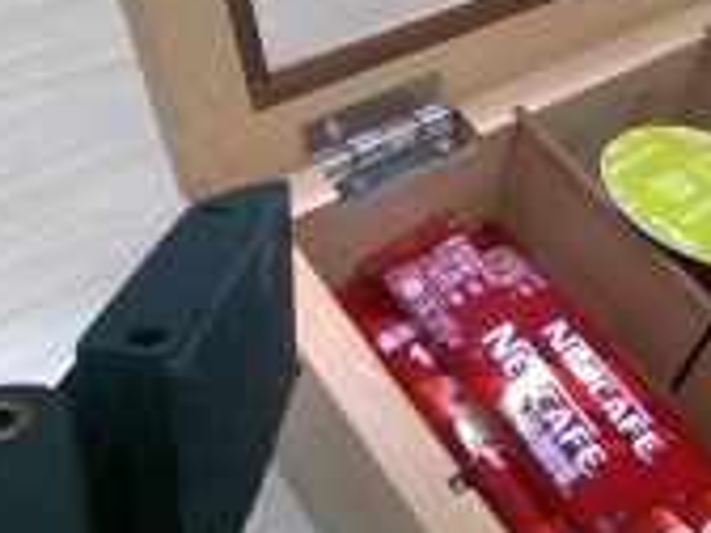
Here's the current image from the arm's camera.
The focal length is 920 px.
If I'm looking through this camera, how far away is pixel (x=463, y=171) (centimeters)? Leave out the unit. 22.4
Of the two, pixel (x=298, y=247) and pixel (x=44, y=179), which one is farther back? pixel (x=44, y=179)
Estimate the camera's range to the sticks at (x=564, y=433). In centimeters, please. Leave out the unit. 19.0
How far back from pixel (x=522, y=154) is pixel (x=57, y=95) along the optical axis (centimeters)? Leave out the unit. 9.9
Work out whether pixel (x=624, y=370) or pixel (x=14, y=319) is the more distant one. pixel (x=14, y=319)
